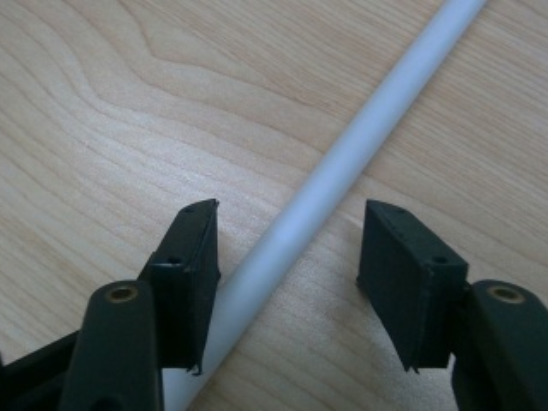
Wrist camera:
Which one's nearer, the surface at (52, 381) or the surface at (310, 274)?
=> The surface at (52, 381).
Which has the larger distance to the camera, the surface at (339, 293) or the surface at (372, 72)?
=> The surface at (372, 72).
At what distance from the camera does the surface at (177, 177) appear, in inches? No need to be exact.
=> 5 in.
What distance is the surface at (79, 237) from the camera at, in inches? No need to be exact.
=> 4 in.
How far apart, point to point, are the surface at (372, 72) and the surface at (339, 293), in inches? No need to be exact.
=> 3 in.
How far are the surface at (454, 40) and the surface at (310, 274) from each other, in inches? No need to be exact.
=> 4 in.
